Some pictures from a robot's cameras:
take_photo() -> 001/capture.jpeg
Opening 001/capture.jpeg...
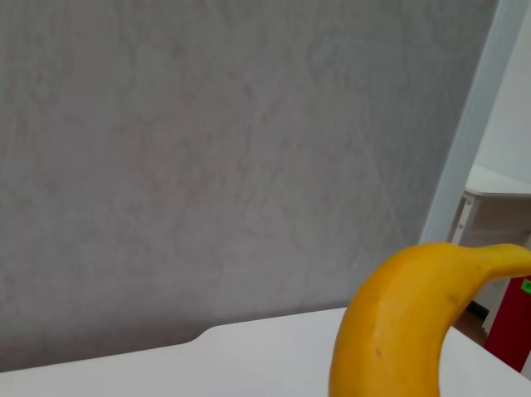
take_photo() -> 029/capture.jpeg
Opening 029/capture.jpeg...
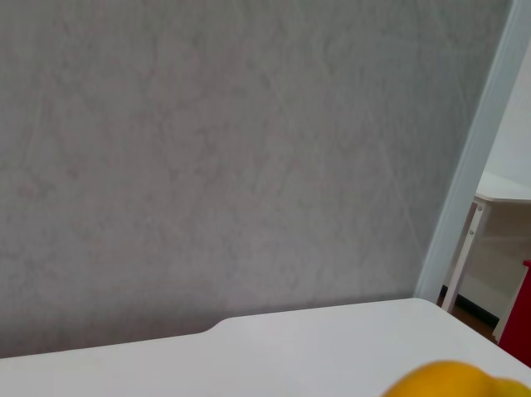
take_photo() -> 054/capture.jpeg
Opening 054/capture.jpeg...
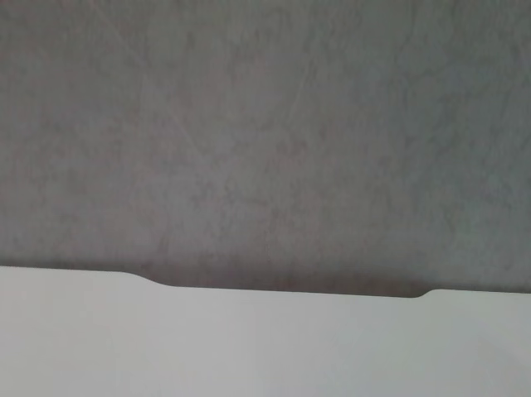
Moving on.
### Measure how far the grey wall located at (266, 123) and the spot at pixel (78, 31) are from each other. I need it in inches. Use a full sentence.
Measured point to point, the grey wall located at (266, 123) and the spot at pixel (78, 31) are 7.9 in apart.

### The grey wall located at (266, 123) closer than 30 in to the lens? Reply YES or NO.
YES

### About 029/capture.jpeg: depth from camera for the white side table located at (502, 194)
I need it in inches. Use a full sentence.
The distance from the camera to the white side table located at (502, 194) is 70.0 in.

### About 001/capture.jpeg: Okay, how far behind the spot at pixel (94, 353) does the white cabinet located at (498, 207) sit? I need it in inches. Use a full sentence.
Along the optical axis, the white cabinet located at (498, 207) lies beyond the spot at pixel (94, 353) by 47.5 in.

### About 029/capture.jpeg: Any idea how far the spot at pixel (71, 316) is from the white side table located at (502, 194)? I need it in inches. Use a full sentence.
Between the spot at pixel (71, 316) and the white side table located at (502, 194), the distance is 63.5 in.

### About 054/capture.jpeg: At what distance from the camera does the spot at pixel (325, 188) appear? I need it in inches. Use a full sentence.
The camera's distance to the spot at pixel (325, 188) comes out to 23.1 in.

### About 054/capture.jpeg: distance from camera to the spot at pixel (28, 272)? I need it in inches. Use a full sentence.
Relative to the camera, the spot at pixel (28, 272) sits at a depth of 21.2 in.

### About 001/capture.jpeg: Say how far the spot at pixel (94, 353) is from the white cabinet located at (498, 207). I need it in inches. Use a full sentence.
Measured point to point, the spot at pixel (94, 353) and the white cabinet located at (498, 207) are 62.9 in apart.

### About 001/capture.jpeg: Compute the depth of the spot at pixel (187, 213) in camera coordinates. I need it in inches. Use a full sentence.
The spot at pixel (187, 213) is at a depth of 23.0 in.

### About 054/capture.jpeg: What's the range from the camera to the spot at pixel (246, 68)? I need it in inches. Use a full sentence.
Looking through the camera, the spot at pixel (246, 68) is about 20.0 in away.

